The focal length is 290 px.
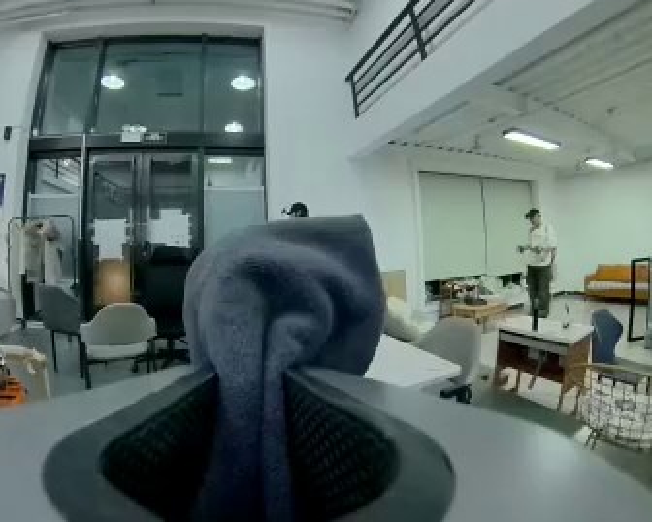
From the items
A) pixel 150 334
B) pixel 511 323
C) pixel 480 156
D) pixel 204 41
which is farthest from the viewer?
pixel 480 156

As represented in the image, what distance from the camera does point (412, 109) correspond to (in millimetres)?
2723

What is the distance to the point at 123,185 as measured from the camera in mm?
3146

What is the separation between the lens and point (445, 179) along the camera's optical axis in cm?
481.9

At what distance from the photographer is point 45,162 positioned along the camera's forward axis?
270.4 cm

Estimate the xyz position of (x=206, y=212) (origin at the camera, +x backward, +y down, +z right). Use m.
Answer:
(-3.626, -0.632, -1.571)

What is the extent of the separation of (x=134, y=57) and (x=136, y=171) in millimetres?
1861

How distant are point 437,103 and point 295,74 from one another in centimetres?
225.7

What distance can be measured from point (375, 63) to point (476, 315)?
3.669 m

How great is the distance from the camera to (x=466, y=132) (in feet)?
12.662

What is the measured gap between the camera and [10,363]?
73.7cm

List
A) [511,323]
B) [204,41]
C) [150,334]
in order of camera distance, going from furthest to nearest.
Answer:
[204,41] > [511,323] > [150,334]

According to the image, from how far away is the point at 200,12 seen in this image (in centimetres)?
308.1

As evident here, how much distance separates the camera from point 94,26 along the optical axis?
8.216 feet

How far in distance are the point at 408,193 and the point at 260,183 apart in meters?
2.230

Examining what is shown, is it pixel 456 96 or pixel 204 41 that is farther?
pixel 204 41

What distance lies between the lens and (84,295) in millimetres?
2975

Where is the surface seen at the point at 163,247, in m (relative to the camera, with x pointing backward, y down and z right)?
(-2.495, -0.104, -1.520)

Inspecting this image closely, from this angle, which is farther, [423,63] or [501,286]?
[501,286]

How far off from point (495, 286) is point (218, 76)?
19.208ft

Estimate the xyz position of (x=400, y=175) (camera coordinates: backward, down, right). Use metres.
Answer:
(-4.385, -1.264, 1.161)

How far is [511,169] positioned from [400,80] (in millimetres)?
3909

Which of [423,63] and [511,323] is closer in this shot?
[511,323]
